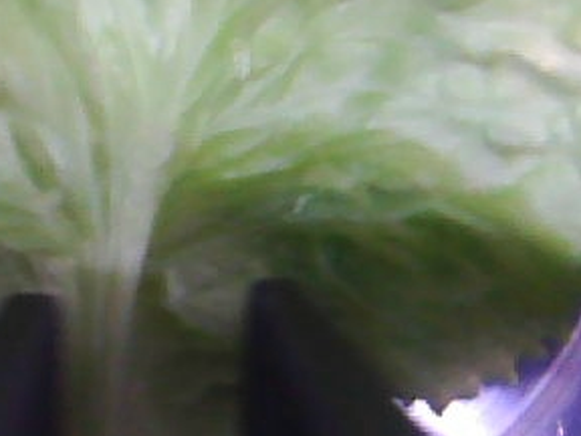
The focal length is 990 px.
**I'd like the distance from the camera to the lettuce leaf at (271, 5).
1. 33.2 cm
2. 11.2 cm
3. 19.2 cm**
2

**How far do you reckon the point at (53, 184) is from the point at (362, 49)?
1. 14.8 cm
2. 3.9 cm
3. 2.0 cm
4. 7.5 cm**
2

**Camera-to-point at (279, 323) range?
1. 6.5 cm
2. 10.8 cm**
2

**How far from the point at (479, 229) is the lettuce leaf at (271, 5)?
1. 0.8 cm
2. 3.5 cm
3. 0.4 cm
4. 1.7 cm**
2

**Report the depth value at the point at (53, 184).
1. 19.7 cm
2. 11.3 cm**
2

